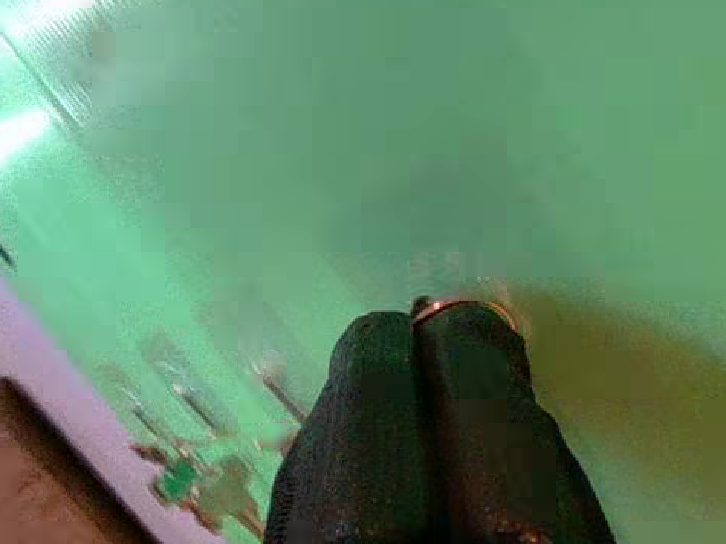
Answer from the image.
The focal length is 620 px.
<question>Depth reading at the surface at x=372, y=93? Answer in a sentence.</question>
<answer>The photo places the surface at x=372, y=93 at a depth of 8.9cm.</answer>
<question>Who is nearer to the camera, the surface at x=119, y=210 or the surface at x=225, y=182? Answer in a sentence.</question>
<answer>Of the surface at x=119, y=210 and the surface at x=225, y=182, the one in front from the camera's view is the surface at x=225, y=182.</answer>
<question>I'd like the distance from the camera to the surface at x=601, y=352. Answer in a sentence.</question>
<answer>From the viewpoint of this photo, the surface at x=601, y=352 is 9.1cm away.</answer>
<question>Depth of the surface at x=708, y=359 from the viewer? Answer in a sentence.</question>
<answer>As far as I can tell, the surface at x=708, y=359 is 8.0cm from the camera.</answer>
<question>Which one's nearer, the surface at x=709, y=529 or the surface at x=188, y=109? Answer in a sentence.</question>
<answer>In the comparison between the surface at x=709, y=529 and the surface at x=188, y=109, the closer to the camera is the surface at x=709, y=529.</answer>
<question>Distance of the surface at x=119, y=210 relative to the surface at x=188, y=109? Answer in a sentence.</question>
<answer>distance from the surface at x=188, y=109 to the surface at x=119, y=210 is roughly 7.5cm</answer>
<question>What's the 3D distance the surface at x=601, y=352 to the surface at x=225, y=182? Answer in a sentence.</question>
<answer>The distance of the surface at x=601, y=352 from the surface at x=225, y=182 is about 8.0cm.</answer>
